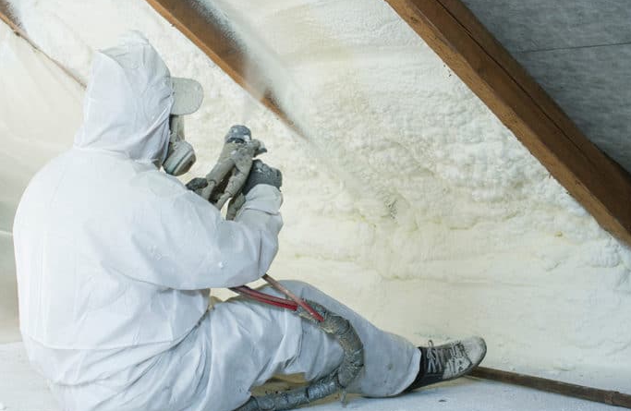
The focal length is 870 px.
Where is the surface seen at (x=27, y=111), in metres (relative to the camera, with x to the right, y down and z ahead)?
(-1.16, -0.38, 3.52)

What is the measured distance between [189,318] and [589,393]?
1021 millimetres

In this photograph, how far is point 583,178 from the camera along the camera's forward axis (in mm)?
2263

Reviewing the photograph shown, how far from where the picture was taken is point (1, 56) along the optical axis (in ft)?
11.4

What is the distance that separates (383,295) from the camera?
3.17 metres

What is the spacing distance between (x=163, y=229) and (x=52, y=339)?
0.33 m

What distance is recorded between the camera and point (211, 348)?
75.5 inches

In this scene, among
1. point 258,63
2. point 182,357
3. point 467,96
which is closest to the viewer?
point 182,357

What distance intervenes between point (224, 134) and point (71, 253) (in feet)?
4.87

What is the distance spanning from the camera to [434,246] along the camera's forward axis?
3.01m

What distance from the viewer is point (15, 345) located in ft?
9.76

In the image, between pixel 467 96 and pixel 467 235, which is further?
pixel 467 235

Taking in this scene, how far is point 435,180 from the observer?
2848 millimetres

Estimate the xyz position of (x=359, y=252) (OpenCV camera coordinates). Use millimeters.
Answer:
(166, 177, 3249)

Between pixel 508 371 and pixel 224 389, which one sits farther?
pixel 508 371

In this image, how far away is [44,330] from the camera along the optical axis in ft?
6.00

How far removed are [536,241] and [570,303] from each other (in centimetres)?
22

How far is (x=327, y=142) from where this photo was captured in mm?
2976

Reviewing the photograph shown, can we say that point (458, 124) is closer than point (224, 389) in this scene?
No

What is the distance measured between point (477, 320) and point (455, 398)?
0.70 meters

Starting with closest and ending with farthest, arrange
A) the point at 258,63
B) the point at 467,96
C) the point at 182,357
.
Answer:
the point at 182,357, the point at 467,96, the point at 258,63

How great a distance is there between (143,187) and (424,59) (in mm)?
927

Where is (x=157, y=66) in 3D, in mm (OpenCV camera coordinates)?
(-360, -318, 1981)
